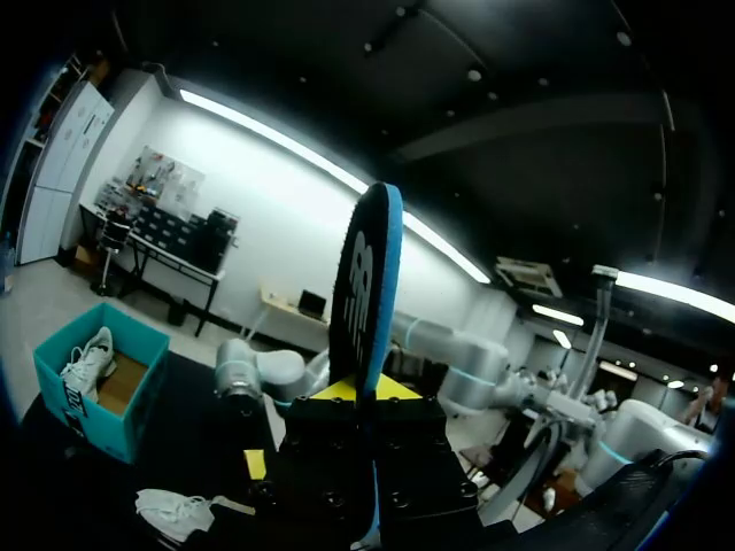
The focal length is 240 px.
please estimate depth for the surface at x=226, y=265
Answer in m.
Seen from the camera, the surface at x=226, y=265 lies at a depth of 2.66 metres.

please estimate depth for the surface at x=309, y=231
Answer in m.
Seen from the camera, the surface at x=309, y=231 lies at a depth of 3.07 metres.

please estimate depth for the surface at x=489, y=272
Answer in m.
Seen from the camera, the surface at x=489, y=272 lies at a depth of 4.15 metres.

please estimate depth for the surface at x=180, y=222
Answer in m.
Seen from the camera, the surface at x=180, y=222 lies at a depth of 2.01 metres.

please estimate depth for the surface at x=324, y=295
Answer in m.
Seen from the camera, the surface at x=324, y=295 lies at a depth of 3.31 metres.

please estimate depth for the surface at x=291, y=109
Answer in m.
Seen from the camera, the surface at x=291, y=109 lies at a depth of 2.34 metres.

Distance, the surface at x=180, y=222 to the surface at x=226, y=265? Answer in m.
The surface at x=180, y=222 and the surface at x=226, y=265 are 0.84 metres apart.

